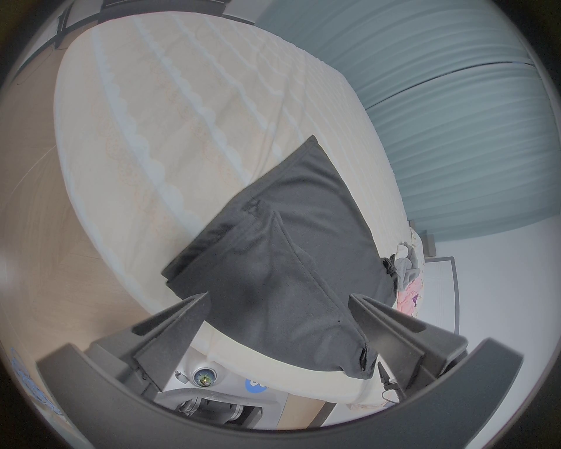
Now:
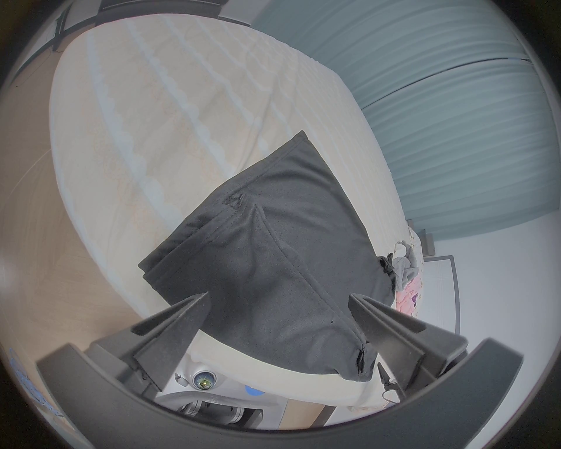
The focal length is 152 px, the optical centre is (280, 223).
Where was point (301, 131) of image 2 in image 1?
[312, 136]
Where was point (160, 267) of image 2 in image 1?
[184, 275]
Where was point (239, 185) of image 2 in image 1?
[256, 192]
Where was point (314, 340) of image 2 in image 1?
[322, 339]
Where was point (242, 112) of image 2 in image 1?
[256, 117]
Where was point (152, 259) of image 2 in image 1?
[175, 267]
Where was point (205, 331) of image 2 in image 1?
[222, 331]
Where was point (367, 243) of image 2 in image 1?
[372, 245]
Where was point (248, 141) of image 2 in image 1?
[263, 146]
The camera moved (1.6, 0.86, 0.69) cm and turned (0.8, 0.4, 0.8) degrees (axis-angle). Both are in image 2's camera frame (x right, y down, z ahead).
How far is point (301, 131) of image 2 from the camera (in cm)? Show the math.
In image 1: (312, 136)
Lens distortion: too large to triangulate
Depth ≈ 25.5 cm
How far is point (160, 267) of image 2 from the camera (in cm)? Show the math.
In image 1: (184, 275)
Lens distortion: too large to triangulate
Depth ≈ 9.4 cm
